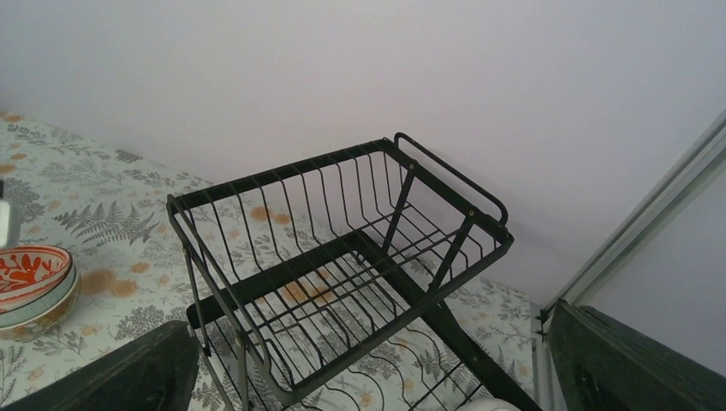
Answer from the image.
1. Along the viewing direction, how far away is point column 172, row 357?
8 cm
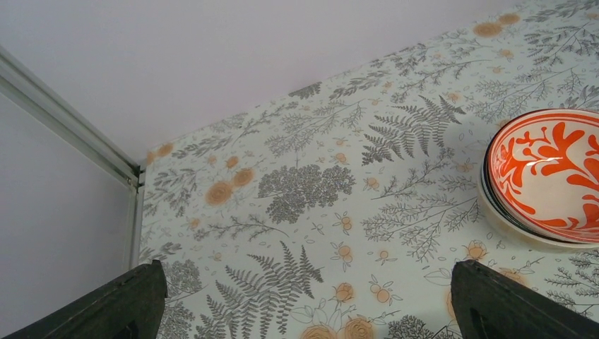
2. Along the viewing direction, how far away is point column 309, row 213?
38 cm
